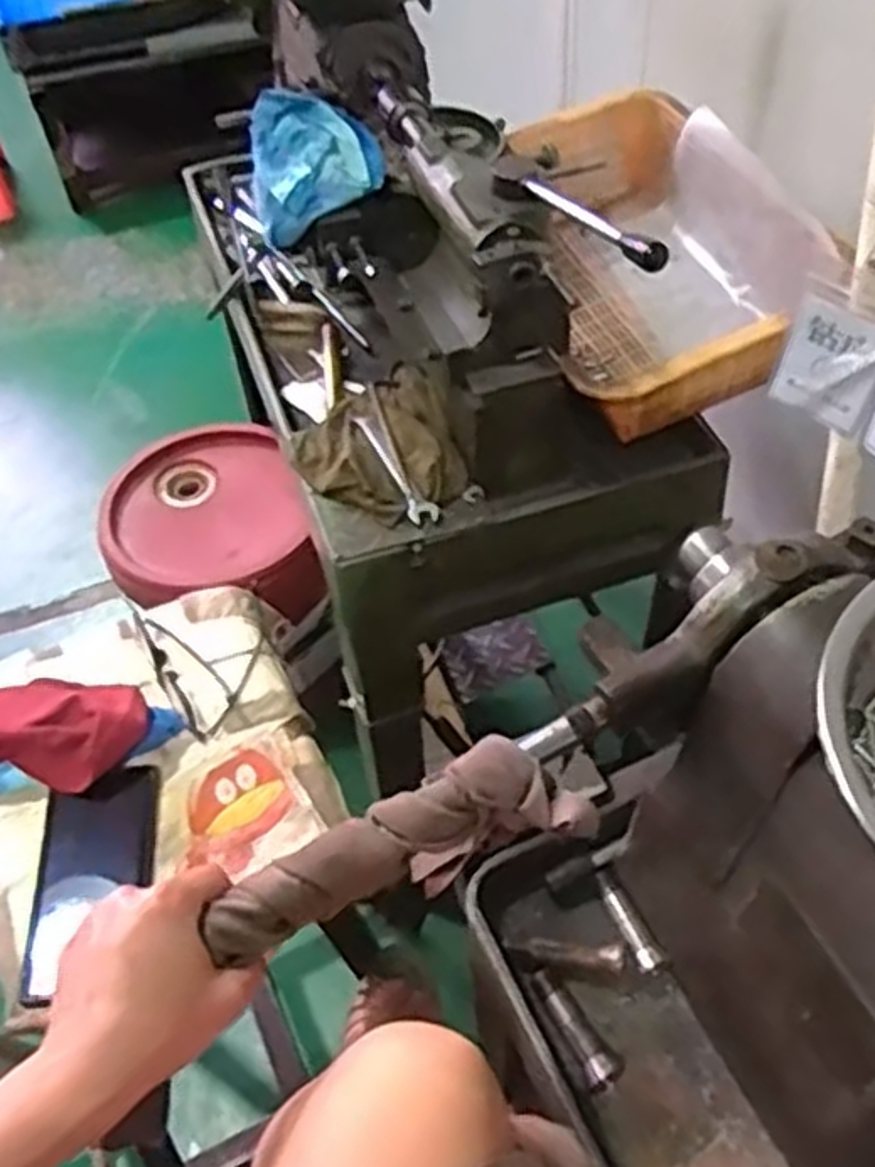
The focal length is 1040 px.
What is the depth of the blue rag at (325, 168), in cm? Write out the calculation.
Edge pixels: (283, 89), (283, 249)
True span across the view ≈ 14.0 cm
Span in pixels = 249 - 89 = 160 px
Depth = focal length × true span / span in pixels = 1040 × 14.0 / 160 = 91.0 cm
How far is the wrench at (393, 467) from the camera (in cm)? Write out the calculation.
Edge pixels: (357, 416), (430, 525)
True span across the view ≈ 11.3 cm
Span in pixels = √((430 - 357)² + (525 - 416)²) = 131 px
Depth = focal length × true span / span in pixels = 1040 × 11.3 / 131 = 89.7 cm
